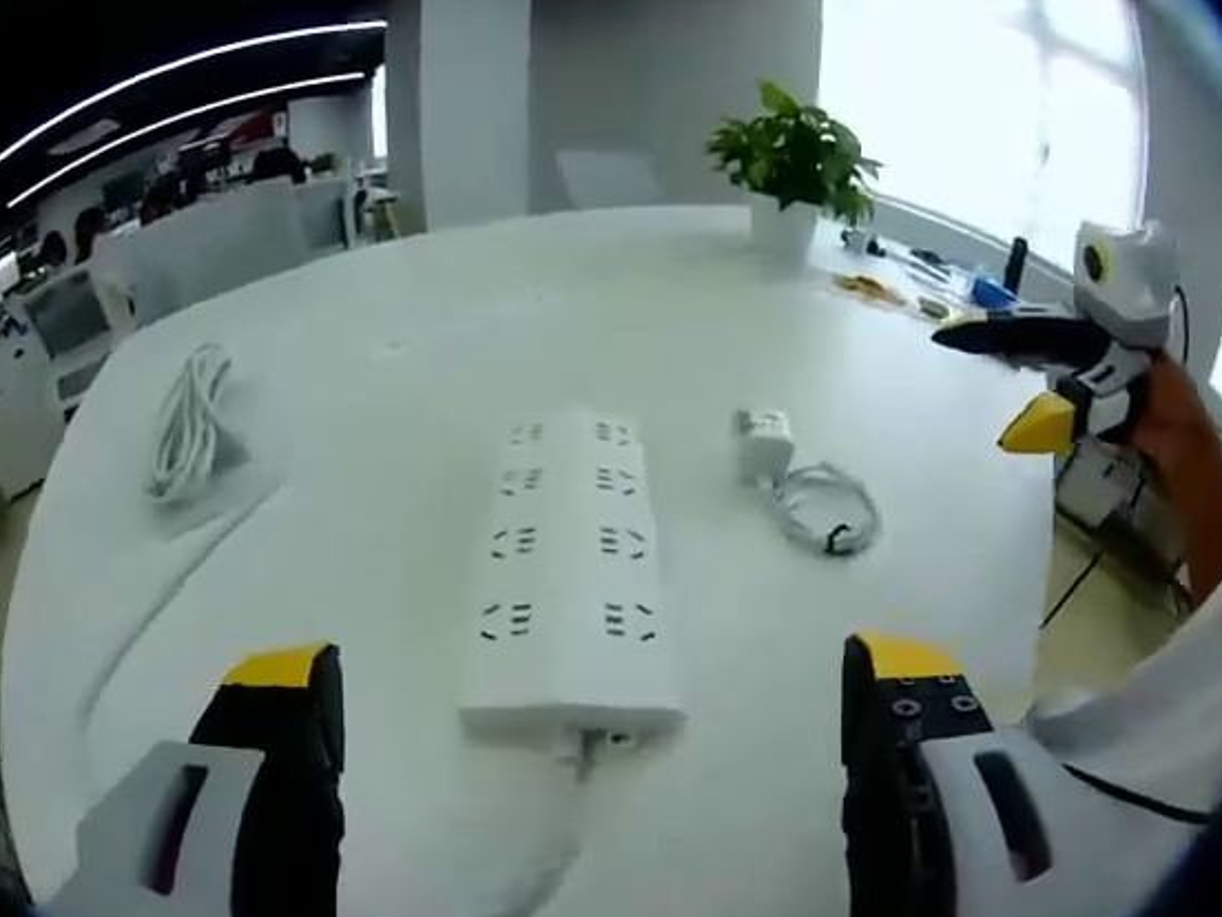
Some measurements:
- Suppose a lens blur is added that grows stronger with distance from the camera. Which of the white power strip at <567, 630> or the potted plant at <793, 158> would be more blurred? Return JSON.
- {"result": "the potted plant"}
- If the image were flipped vertically, which would be further left, the white power strip at <567, 630> or the potted plant at <793, 158>? Return JSON.
- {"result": "the white power strip"}
- With only the camera's flash as light, would the potted plant at <793, 158> receive more flash light than the white power strip at <567, 630>? Return JSON.
- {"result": "no"}
